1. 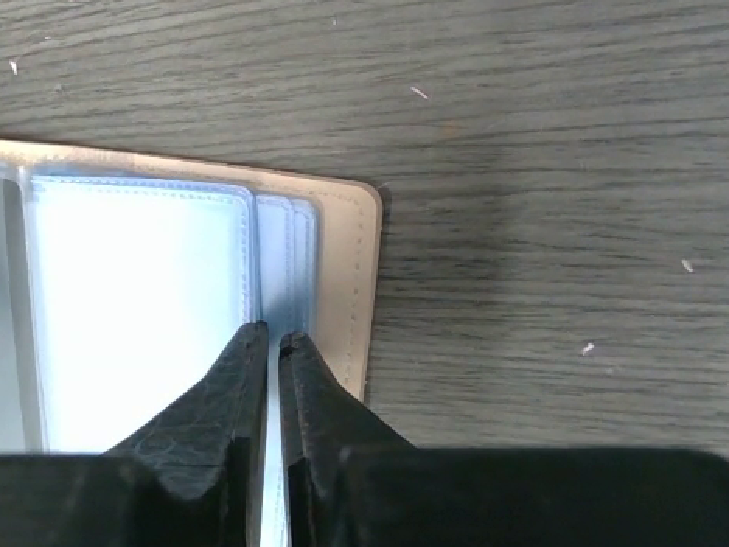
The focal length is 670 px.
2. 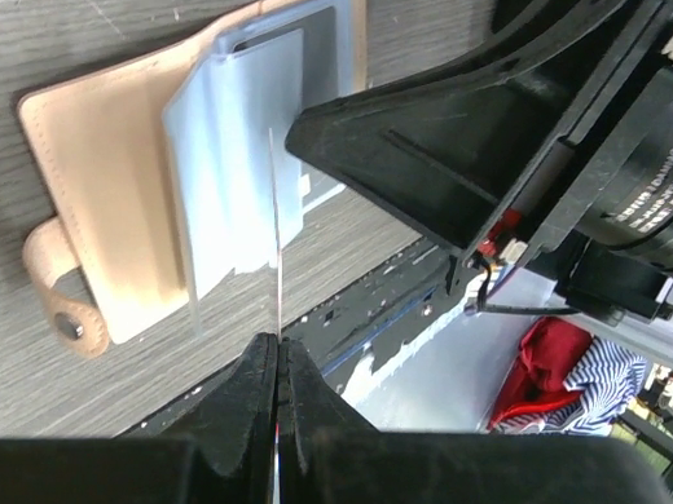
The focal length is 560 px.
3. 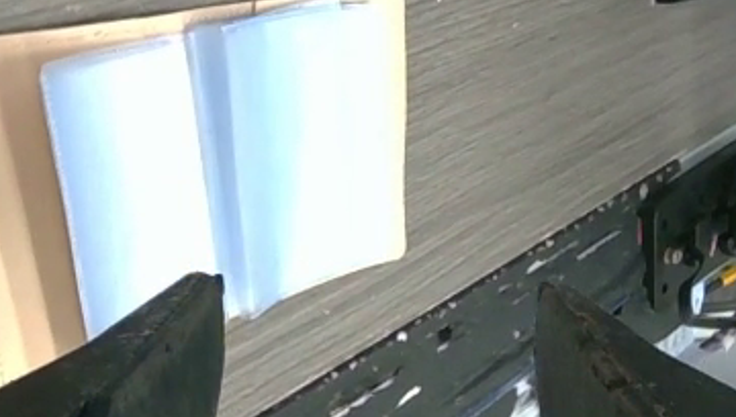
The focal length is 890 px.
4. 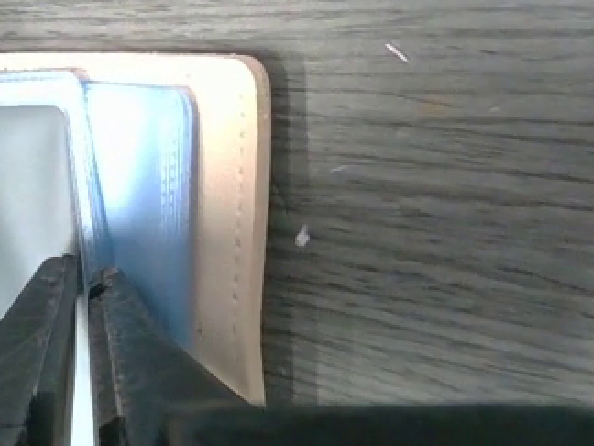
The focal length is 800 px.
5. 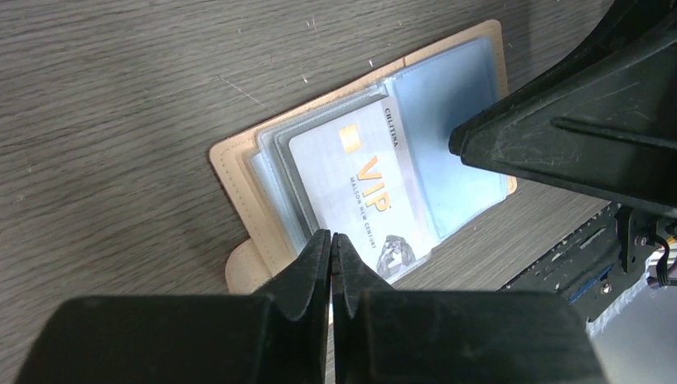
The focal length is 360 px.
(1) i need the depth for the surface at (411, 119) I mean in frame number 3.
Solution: 34.3 cm
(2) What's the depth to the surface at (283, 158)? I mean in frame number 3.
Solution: 28.6 cm
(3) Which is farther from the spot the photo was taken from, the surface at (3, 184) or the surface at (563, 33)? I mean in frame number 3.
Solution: the surface at (563, 33)
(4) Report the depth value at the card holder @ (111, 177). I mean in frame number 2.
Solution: 18.6 cm
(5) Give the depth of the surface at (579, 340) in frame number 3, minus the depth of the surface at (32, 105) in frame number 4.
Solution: -2.6 cm
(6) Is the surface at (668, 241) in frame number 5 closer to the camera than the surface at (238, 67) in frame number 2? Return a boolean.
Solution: false
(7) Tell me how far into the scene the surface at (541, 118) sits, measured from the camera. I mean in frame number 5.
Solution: 13.8 cm
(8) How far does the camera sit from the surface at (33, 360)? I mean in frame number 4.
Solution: 9.2 cm
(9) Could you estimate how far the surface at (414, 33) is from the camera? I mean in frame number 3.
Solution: 33.4 cm
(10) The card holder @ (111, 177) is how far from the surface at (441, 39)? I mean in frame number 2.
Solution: 21.8 cm
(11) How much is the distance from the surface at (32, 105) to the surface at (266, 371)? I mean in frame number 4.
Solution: 6.4 cm
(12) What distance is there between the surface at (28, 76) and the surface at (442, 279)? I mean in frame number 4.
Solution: 8.0 cm
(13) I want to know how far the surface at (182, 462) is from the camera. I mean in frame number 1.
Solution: 7.5 cm
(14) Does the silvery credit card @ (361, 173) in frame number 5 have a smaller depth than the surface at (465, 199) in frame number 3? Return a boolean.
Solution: true
